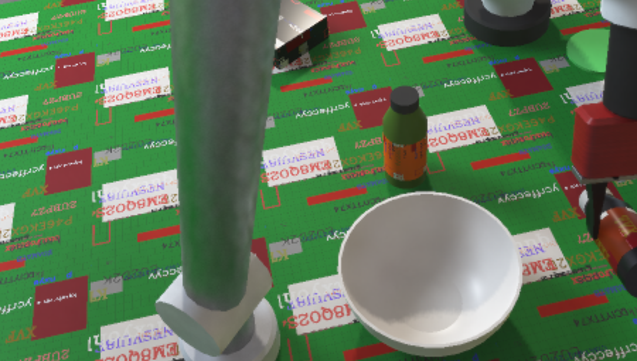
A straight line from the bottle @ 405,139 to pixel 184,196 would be 34.9cm long.
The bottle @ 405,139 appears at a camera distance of 78.3cm.
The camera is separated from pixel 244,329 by 68.4cm.
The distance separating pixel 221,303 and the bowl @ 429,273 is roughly 24.4cm.
